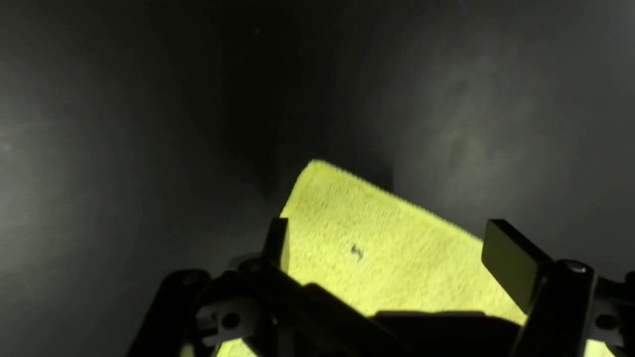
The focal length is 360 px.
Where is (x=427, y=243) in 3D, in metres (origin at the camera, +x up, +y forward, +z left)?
(-0.035, 0.204, -0.061)

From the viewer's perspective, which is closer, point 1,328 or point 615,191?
point 1,328

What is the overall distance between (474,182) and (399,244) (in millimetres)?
54

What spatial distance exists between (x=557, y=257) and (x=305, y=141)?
0.18 m

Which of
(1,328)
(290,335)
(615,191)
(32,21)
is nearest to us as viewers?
(290,335)

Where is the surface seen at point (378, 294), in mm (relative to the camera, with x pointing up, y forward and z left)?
(-65, 205, -33)

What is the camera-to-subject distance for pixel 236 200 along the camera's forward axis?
0.18 metres

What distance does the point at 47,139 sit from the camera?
0.499 feet

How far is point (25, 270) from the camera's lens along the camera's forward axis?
16.5 cm

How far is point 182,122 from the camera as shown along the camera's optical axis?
0.528ft

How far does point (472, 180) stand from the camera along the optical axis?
20.1cm

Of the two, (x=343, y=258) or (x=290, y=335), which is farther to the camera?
(x=343, y=258)

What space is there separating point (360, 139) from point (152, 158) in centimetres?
9.7

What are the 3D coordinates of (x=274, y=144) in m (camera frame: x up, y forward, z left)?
(0.017, 0.172, 0.021)

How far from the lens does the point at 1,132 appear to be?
0.485 feet

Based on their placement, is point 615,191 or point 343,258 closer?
point 343,258

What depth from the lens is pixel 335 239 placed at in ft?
0.63

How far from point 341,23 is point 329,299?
0.403 ft

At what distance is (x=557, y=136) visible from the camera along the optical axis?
0.666 feet

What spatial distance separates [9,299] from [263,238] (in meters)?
0.12

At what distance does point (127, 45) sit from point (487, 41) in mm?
164

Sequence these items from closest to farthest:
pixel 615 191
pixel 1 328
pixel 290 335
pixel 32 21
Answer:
pixel 290 335 < pixel 32 21 < pixel 1 328 < pixel 615 191

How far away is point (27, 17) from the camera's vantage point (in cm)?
13.9
